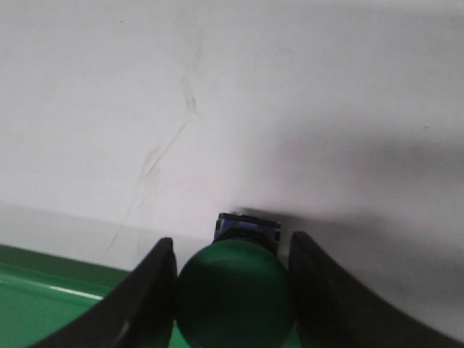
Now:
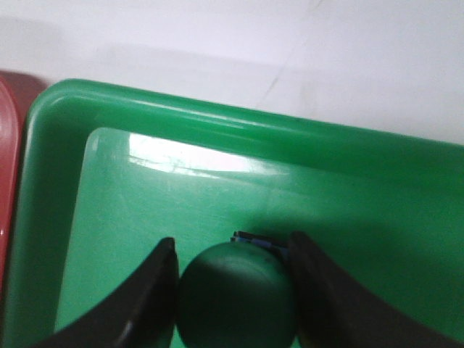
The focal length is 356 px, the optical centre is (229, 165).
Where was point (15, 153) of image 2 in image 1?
out of view
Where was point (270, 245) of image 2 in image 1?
moved
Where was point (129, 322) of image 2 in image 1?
on the gripper
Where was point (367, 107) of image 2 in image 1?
hidden
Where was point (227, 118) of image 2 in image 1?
[53, 291]
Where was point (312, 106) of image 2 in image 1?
hidden
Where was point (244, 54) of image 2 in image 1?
[87, 212]
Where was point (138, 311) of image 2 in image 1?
on the gripper
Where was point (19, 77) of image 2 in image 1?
out of view
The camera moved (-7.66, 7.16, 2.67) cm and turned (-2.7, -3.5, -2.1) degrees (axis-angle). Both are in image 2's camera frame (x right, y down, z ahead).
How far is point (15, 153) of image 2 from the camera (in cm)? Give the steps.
In image 1: out of view, so can't triangulate
Estimated depth ≈ 17.5 cm
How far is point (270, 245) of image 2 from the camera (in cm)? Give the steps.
In image 1: it moved, so can't triangulate
Estimated depth ≈ 14.7 cm
